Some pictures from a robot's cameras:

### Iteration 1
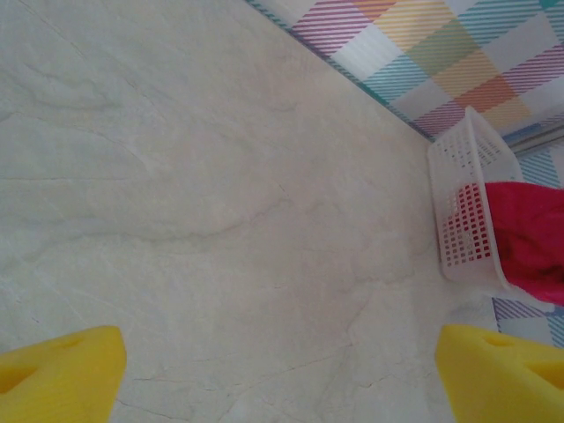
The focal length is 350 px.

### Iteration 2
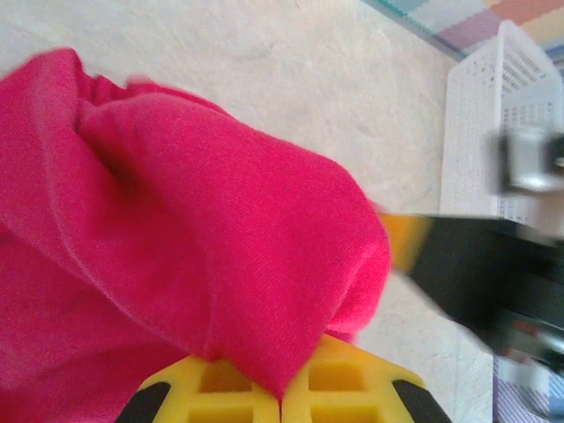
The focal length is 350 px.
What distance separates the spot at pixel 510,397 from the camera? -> 703mm
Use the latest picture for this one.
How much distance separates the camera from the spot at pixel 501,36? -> 501mm
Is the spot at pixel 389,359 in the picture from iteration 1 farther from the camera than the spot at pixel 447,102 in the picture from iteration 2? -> nope
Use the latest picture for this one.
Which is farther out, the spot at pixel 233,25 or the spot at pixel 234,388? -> the spot at pixel 233,25
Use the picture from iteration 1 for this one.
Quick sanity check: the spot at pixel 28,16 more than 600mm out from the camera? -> nope
